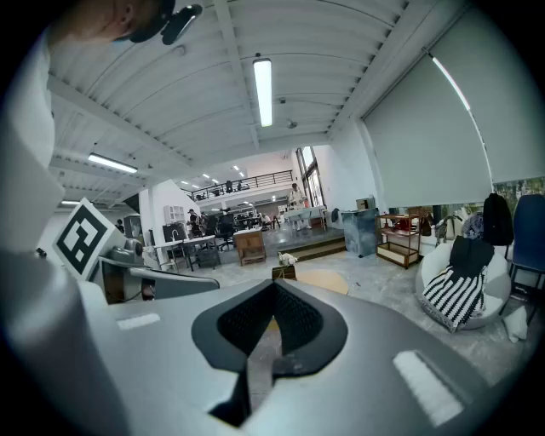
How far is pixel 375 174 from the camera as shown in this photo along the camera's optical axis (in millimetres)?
1853

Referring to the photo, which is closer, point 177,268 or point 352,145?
point 352,145

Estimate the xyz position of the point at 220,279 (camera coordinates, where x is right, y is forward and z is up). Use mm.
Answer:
(-1019, 2127, -1195)

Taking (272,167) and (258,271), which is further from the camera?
(272,167)

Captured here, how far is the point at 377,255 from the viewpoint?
5.675 feet

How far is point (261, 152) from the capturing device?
2.891 meters

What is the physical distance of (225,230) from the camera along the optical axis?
363.1 cm

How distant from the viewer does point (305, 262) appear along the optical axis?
229.7cm

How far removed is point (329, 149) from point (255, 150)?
1.962m

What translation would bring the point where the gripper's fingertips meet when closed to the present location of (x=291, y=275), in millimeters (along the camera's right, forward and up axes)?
(136, 826, -412)

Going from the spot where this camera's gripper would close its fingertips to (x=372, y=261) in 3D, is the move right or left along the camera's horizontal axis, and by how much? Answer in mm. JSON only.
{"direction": "right", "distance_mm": 1504}

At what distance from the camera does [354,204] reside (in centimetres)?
257.9

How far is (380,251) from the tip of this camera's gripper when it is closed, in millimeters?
2321

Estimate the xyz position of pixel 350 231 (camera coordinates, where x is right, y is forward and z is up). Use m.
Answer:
(1.358, 2.103, -0.283)

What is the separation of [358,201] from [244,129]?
2745mm

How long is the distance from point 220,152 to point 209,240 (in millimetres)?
2209

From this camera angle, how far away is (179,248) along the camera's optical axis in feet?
10.014

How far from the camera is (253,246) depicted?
2718mm

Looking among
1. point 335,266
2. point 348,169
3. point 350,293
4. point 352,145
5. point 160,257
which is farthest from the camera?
point 160,257

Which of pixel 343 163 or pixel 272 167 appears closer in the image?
pixel 343 163

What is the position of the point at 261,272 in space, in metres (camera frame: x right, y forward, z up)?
(-0.240, 2.213, -1.050)

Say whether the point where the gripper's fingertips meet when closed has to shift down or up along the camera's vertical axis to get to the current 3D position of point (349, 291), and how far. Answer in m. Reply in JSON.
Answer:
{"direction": "down", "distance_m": 0.798}

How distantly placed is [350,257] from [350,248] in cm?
21.4

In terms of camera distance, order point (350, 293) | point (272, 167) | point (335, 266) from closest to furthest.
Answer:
point (350, 293) → point (335, 266) → point (272, 167)

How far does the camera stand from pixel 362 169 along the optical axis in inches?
82.69

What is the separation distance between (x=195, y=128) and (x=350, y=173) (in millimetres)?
3243

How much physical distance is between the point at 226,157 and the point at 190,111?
4.855ft
